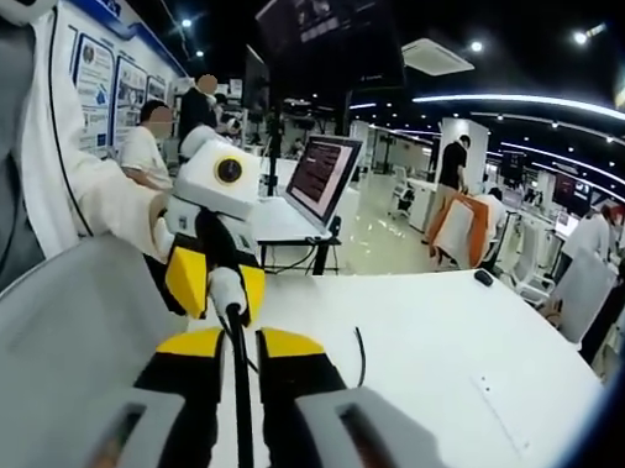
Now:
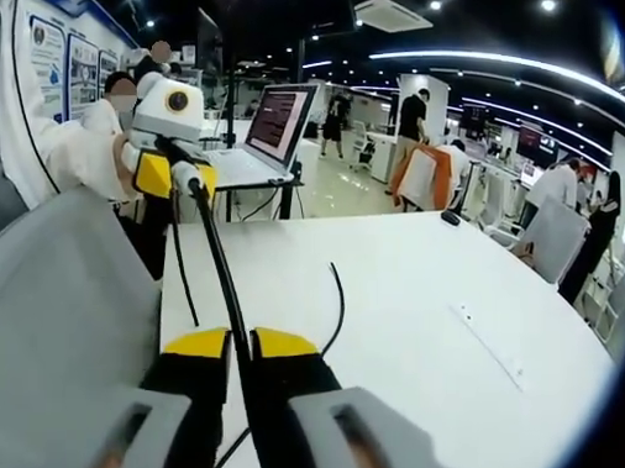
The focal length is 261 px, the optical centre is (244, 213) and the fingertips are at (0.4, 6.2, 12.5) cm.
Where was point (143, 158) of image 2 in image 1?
[175, 253]
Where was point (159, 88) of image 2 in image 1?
[209, 151]
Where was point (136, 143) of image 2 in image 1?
[172, 223]
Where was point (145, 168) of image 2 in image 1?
[175, 269]
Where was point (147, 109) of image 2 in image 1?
[193, 174]
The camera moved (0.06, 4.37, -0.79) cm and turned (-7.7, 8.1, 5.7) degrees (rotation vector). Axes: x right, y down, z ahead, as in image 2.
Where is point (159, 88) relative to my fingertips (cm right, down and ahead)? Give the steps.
Same point in image 1: (209, 151)
Lens distortion: too large to triangulate
Depth ≈ 25.3 cm
Right of the camera ≈ -9.3 cm
Down from the camera ≈ -13.8 cm
From the fingertips = (right, down, depth) - fingertips = (-9.3, -13.8, 25.3) - (0.4, 6.2, 12.5) = (-9.7, -20.0, 12.8) cm
Between the fingers? no
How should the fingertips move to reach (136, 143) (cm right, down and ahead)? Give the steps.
Same point in image 1: (172, 223)
Lens distortion: too large to triangulate
Depth ≈ 22.8 cm
Right of the camera ≈ -10.3 cm
Down from the camera ≈ -6.6 cm
From the fingertips = (right, down, depth) - fingertips = (-10.3, -6.6, 22.8) - (0.4, 6.2, 12.5) = (-10.7, -12.8, 10.3) cm
Between the fingers? no
